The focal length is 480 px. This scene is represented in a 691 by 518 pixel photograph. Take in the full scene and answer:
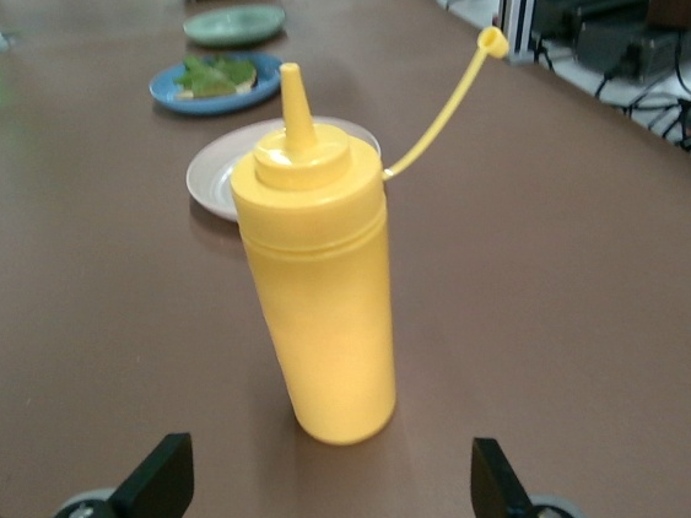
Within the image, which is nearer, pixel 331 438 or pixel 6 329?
pixel 331 438

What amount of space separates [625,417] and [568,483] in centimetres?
5.7

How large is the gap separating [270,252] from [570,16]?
0.787 meters

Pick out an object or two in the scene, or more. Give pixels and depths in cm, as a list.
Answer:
- bottle (314, 286): 18.6 cm

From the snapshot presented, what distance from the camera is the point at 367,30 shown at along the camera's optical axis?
36.48 inches

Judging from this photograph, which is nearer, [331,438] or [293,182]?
[293,182]

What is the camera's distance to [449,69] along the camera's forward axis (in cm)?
72.3

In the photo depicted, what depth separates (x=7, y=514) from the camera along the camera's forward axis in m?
0.258

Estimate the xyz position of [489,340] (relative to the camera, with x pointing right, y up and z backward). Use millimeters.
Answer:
(97, -55, -316)

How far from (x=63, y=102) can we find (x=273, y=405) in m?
0.692

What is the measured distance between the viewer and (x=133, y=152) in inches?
23.44

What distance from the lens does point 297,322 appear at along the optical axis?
20.1 cm

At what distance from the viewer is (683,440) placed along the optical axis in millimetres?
248

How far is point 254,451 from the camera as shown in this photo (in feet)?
0.891

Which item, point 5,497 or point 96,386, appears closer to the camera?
point 5,497

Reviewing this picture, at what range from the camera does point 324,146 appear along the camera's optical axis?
0.170 metres

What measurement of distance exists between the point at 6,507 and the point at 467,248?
0.347m

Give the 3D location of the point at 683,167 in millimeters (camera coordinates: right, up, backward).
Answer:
(337, 91, -458)
